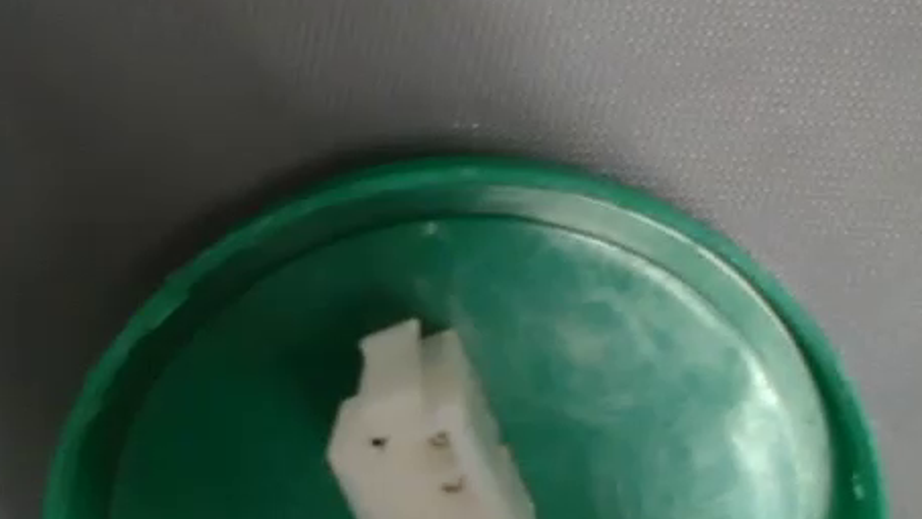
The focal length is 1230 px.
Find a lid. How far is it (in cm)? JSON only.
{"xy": [699, 404], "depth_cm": 13.1}
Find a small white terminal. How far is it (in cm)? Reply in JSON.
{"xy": [444, 509], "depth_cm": 11.0}
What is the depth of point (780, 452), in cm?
13.3
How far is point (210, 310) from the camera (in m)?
0.126
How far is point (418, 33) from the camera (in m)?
0.121
